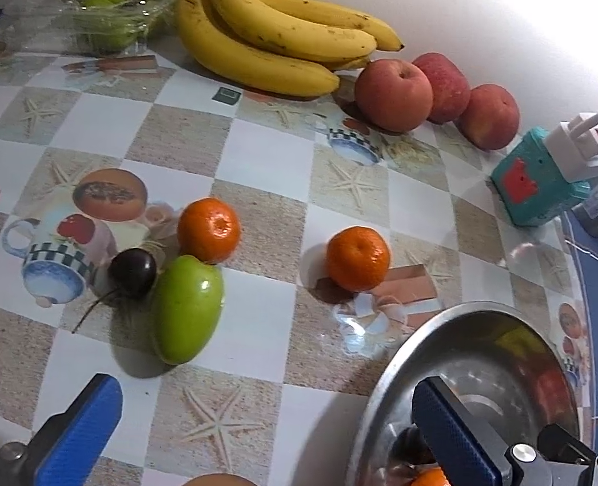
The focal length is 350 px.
point-to-point distance the green mango at (187, 310)–the spot at pixel (550, 149) ... 33.2 cm.
farther from camera (the spot at pixel (362, 324) vs the bowl at (378, 403)) ... The spot at pixel (362, 324).
spatial distance the dark plum at (132, 273) to the bowl at (378, 403) ... 14.6 cm.
nearest pick (the dark plum at (132, 273), the spot at pixel (39, 446)) ... The spot at pixel (39, 446).
the spot at pixel (362, 324) ↔ the spot at pixel (39, 446) distance ... 19.3 cm.
the green mango at (187, 310) camera distance ... 15.8 cm.
camera depth of the spot at pixel (550, 149) ... 26.0 cm.
